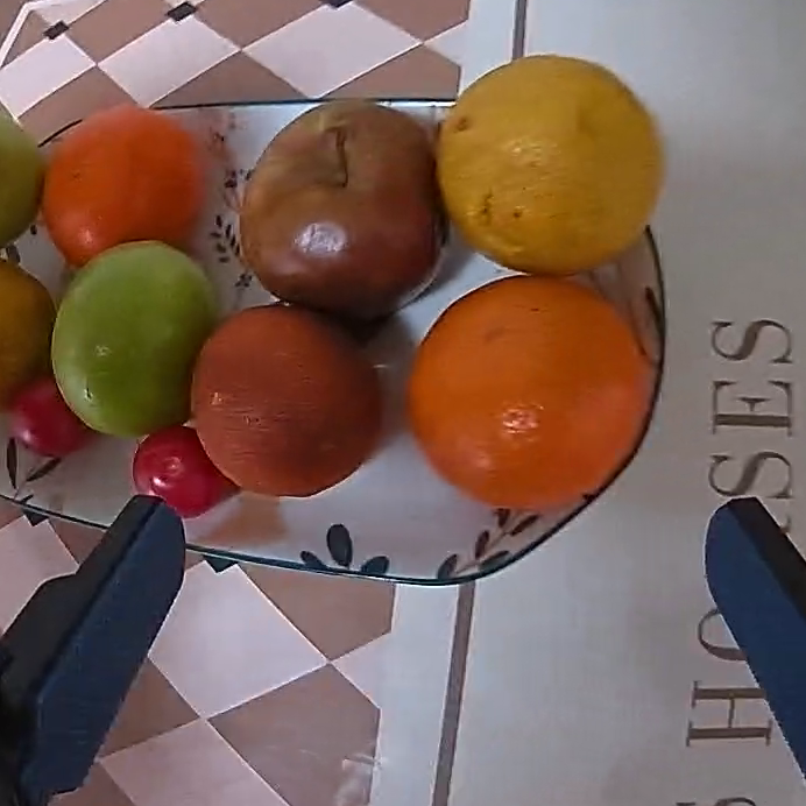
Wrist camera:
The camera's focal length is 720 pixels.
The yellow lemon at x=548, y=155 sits 17.2 cm from the camera.
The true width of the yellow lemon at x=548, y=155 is 5.9 cm.
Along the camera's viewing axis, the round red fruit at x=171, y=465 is 19.5 cm out.
